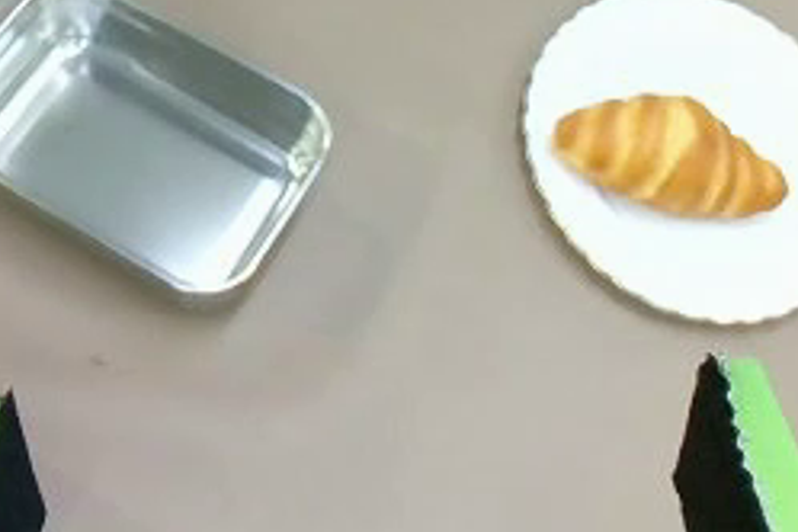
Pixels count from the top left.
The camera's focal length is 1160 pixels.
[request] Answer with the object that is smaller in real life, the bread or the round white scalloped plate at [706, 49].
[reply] bread
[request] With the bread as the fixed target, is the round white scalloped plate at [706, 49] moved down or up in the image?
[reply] down
